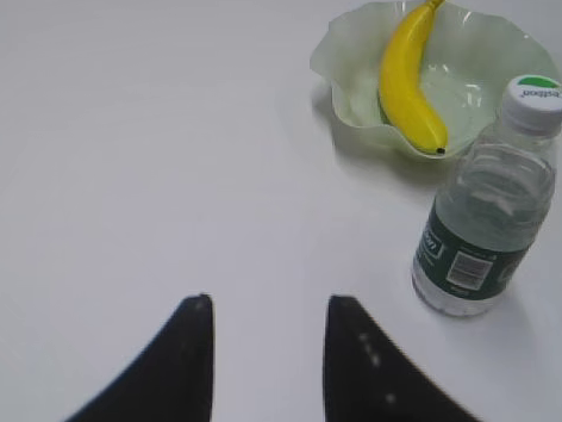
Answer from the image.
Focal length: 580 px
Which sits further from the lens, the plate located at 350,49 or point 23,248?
the plate located at 350,49
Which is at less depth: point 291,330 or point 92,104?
point 291,330
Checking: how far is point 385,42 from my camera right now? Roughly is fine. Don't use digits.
five hundred seventy-three millimetres
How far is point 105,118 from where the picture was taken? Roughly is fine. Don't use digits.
five hundred twenty-nine millimetres
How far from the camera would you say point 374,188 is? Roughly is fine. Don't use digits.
four hundred eighty-four millimetres
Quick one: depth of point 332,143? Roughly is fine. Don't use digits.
five hundred eighteen millimetres
